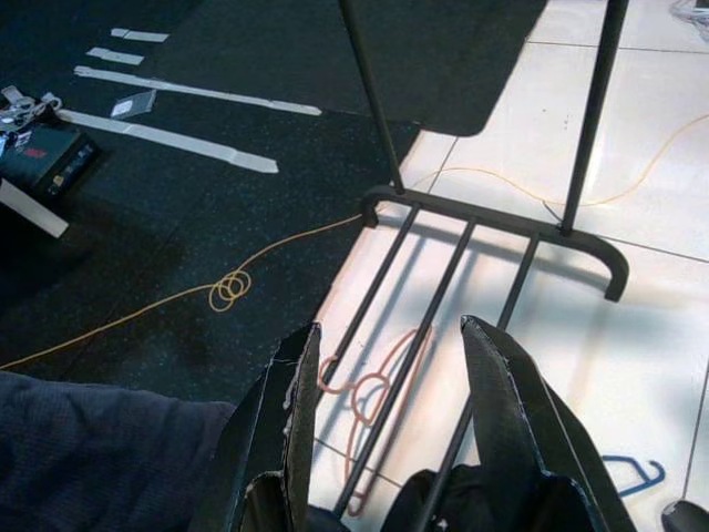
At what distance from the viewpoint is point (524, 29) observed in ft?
3.652

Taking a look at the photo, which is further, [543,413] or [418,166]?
[418,166]

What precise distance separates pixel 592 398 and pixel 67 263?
1.126 m

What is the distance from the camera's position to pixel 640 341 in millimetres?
686

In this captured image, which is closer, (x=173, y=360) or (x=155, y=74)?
(x=173, y=360)

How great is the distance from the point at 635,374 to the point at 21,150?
58.94 inches

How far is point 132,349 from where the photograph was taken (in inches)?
35.16

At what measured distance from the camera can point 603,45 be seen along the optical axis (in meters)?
0.453

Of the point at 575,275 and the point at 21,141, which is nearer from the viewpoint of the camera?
the point at 575,275

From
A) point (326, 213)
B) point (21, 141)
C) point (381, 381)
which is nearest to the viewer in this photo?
point (381, 381)

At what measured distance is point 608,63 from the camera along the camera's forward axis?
0.461m

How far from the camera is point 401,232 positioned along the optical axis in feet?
2.505

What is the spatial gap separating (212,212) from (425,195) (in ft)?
1.718

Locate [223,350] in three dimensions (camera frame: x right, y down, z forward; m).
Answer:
(-0.258, 0.160, 0.847)

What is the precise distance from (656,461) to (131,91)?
5.106 ft

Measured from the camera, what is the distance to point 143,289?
965 millimetres

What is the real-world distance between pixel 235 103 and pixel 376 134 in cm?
43.8

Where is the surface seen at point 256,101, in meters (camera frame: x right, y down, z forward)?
(-0.278, -0.440, 1.203)

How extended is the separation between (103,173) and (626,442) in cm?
130.1

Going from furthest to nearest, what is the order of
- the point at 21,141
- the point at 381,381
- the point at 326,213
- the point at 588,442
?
the point at 21,141 → the point at 326,213 → the point at 381,381 → the point at 588,442

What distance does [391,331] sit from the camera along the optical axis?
80.2cm

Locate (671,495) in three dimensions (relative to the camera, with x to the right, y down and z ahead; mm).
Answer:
(399, 295, 578)

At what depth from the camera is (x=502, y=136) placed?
3.161ft
